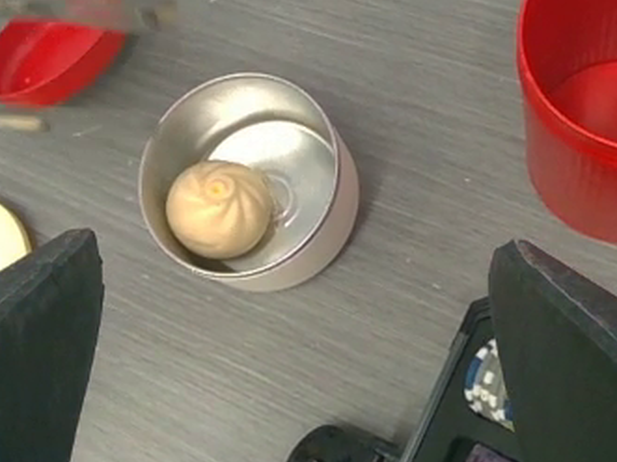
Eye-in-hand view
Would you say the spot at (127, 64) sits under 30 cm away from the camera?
No

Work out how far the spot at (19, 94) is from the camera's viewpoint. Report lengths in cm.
The depth is 49.4 cm.

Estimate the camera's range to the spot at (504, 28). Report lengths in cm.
Roughly 48.1 cm from the viewpoint.

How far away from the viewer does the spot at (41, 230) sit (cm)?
Estimated at 53.6 cm.

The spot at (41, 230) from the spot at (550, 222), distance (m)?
Around 0.323 m, point to point.

